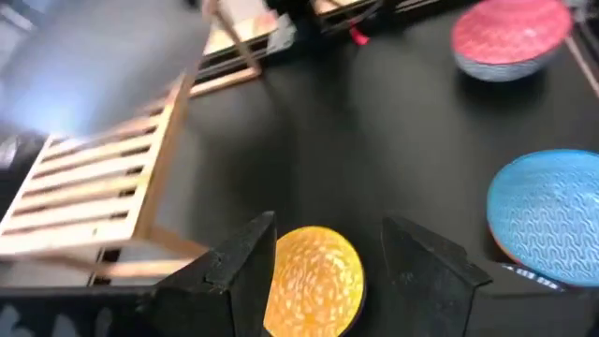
How far is the yellow bowl @ (314, 280) from where the picture was taken? Roughly is fine.
Around 36 cm
How far does the surface at (278, 285) sit from the yellow bowl @ (314, 280)? Roughly is fine.
Around 4 cm
How far does the camera sit from the surface at (177, 230)? Roughly is fine.
Around 50 cm
